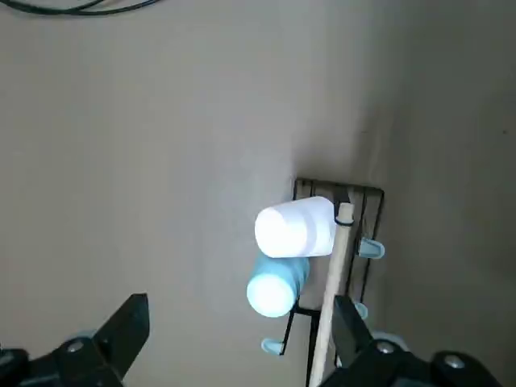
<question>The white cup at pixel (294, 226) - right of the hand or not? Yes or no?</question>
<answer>Yes</answer>
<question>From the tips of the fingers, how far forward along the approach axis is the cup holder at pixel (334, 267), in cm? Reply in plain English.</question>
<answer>Looking down the gripper's axis, the fingertips are behind the cup holder at pixel (334, 267) by 16.6 cm.</answer>
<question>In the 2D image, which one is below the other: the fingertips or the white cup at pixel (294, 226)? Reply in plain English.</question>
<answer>In the 2D image, the fingertips are below the white cup at pixel (294, 226).</answer>
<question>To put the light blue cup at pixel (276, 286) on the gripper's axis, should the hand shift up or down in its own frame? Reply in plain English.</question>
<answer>In the gripper frame, the vertical direction toward the light blue cup at pixel (276, 286) is down.</answer>
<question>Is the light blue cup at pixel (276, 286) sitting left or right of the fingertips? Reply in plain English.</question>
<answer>The side of the gripper that the light blue cup at pixel (276, 286) is on is the right.</answer>
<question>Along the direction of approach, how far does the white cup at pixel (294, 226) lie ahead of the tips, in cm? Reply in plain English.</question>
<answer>Along where the gripper points, the separation between its tips and the white cup at pixel (294, 226) is 19.4 cm.</answer>
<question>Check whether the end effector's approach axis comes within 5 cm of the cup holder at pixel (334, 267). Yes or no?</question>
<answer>No</answer>
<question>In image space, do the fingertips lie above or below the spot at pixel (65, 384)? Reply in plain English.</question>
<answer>The fingertips appear above the spot at pixel (65, 384) in the picture.</answer>
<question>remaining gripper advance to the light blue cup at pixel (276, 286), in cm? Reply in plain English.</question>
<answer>The forward distance from the fingertips along the gripper's axis to the light blue cup at pixel (276, 286) is 19.0 cm.</answer>
